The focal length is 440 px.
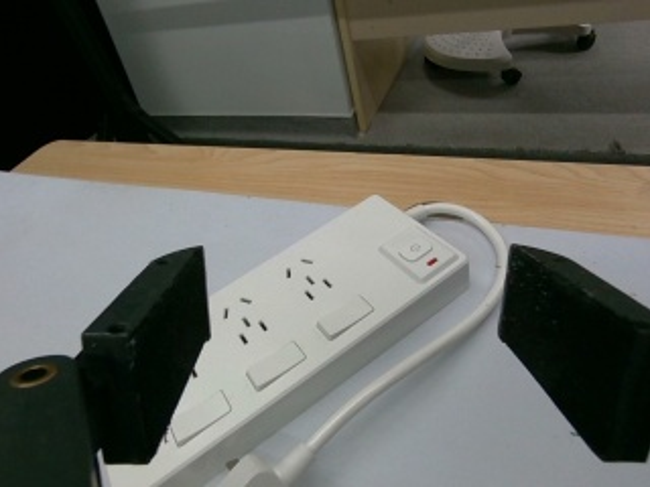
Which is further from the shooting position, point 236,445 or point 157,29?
point 157,29

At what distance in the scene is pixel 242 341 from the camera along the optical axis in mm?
240

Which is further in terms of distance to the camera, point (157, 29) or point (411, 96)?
point (411, 96)

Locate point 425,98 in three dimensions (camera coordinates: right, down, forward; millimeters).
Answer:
(373, -541, 1647)

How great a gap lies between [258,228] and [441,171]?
0.16m

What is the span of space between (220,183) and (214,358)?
241 mm

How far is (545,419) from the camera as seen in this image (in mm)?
204

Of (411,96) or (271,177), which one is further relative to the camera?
(411,96)

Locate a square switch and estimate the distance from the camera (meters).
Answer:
(413,248), 0.259 meters

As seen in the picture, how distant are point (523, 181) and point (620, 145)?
115.0 centimetres

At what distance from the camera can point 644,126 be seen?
128.3 centimetres

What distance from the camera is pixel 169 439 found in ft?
0.69

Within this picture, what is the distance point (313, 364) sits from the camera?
222mm

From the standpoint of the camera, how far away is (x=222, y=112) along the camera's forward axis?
167.8 cm

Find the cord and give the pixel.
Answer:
(415,356)

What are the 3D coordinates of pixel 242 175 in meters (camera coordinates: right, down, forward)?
(-0.082, -0.068, 0.441)

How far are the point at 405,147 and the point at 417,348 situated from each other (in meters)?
1.29

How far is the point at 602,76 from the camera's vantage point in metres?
1.51

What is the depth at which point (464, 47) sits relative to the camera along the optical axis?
1.64 meters
